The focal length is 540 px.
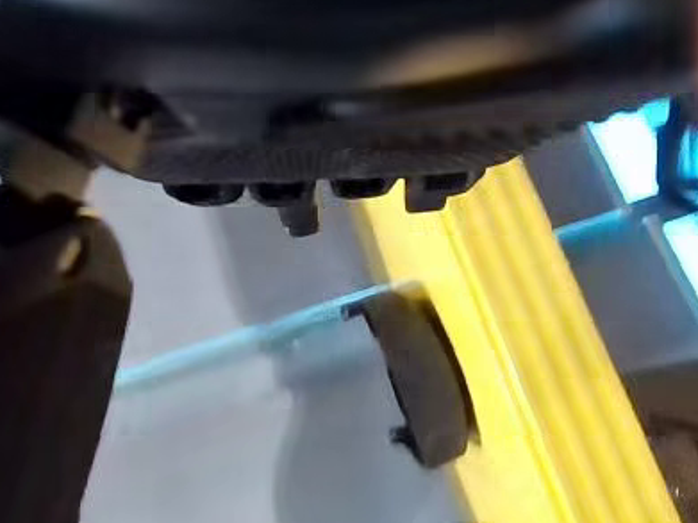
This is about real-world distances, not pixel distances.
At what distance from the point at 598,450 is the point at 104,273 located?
24.4cm

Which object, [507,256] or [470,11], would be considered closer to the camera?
[470,11]

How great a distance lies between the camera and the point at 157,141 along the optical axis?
2.57 inches

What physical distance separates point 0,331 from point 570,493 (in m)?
0.251

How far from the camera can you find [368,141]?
6.8 cm

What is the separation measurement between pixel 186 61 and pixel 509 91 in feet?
0.109

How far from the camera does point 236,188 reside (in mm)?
90

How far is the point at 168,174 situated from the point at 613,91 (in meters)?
0.055

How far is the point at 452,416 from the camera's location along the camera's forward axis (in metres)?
0.343

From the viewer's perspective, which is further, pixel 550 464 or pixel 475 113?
pixel 550 464

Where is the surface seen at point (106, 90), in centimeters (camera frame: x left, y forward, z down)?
(2.4, 5.3, -1.7)

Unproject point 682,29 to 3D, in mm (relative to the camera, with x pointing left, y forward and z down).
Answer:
(-31, 57, -22)

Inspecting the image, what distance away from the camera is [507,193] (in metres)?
0.262

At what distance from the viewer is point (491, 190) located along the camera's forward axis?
0.262m

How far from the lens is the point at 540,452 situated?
24.4 cm

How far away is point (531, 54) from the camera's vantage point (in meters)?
0.057

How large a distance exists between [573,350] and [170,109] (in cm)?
23.4

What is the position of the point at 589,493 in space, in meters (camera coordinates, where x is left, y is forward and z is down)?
(-0.103, 0.241, 0.101)

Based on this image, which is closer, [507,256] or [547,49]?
[547,49]

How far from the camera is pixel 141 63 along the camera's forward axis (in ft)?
0.169
